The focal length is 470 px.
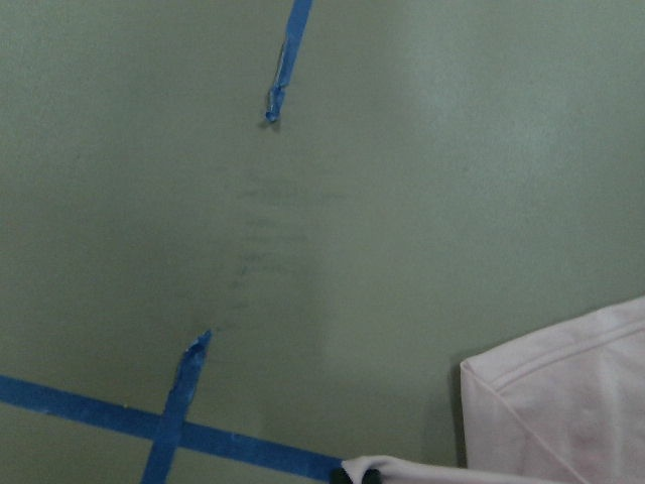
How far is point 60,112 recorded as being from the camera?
0.23 meters

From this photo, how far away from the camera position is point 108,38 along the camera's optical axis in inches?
9.63

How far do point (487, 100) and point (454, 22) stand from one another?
0.05 meters

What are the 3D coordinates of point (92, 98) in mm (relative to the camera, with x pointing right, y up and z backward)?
(-115, 73, -234)

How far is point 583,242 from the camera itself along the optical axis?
24.1 cm

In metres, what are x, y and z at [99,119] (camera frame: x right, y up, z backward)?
(-0.110, 0.062, -0.231)

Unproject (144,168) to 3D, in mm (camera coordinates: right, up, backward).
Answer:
(-86, 37, -226)

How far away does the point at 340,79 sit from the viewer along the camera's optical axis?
25.3 cm

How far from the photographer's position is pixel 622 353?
224 millimetres

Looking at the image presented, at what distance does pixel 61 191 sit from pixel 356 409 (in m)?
0.17

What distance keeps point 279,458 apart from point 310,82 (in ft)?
0.61

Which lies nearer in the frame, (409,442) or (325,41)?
(409,442)

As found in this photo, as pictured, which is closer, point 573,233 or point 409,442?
point 409,442

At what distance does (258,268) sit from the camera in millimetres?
218

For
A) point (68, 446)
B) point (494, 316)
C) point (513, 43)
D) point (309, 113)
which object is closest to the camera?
point (68, 446)

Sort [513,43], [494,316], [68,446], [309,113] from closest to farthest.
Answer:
1. [68,446]
2. [494,316]
3. [309,113]
4. [513,43]

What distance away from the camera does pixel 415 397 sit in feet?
0.68

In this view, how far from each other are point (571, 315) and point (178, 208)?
0.646 ft

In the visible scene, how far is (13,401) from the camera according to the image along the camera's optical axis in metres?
0.19

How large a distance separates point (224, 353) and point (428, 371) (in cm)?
9.2

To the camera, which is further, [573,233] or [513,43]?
[513,43]

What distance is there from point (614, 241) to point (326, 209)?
151 mm

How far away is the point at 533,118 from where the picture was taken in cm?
25.9
